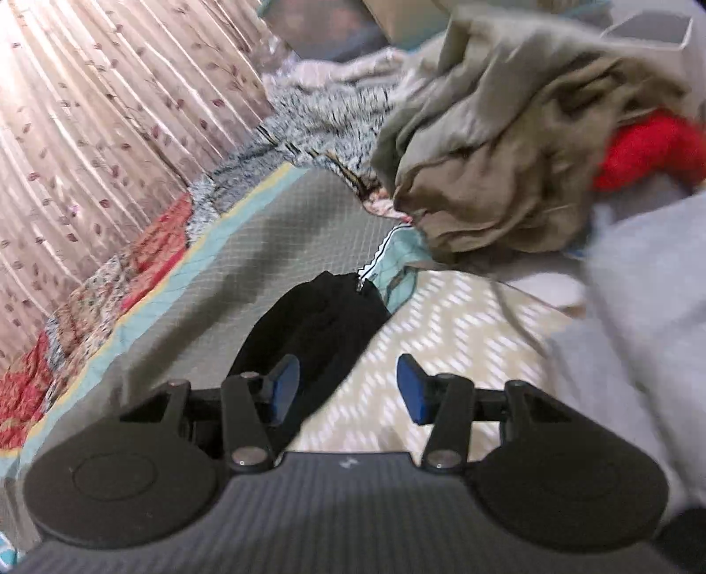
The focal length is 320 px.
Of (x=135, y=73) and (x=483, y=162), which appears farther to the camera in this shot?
(x=135, y=73)

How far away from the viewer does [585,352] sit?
0.14 meters

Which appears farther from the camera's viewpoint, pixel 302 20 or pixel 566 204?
pixel 302 20

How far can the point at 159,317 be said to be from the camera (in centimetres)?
48.1

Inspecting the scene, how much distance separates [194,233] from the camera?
1.978 ft

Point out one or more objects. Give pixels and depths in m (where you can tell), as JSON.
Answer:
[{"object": "pants", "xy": [309, 327], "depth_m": 0.342}, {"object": "red garment", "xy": [649, 150]}, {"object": "curtain", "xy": [88, 111], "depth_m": 0.792}, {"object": "cream blanket", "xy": [441, 336], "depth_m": 0.238}, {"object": "grey garment", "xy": [640, 287]}]

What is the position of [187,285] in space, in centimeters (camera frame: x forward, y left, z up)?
(48.9, 25.5, -0.3)

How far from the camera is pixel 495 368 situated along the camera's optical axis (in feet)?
0.63

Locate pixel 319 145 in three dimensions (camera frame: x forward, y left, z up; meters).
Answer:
(0.655, 0.056, 0.294)

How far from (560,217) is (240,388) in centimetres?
20.2

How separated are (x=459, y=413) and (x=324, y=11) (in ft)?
3.08

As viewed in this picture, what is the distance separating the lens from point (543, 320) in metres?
0.18

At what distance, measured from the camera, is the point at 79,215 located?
36.31 inches

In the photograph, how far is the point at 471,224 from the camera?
222 millimetres

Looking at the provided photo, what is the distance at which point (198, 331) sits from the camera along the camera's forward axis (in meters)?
0.47

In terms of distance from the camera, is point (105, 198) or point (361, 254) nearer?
point (361, 254)

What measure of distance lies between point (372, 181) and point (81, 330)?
87.9 centimetres

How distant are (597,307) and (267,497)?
16.7cm
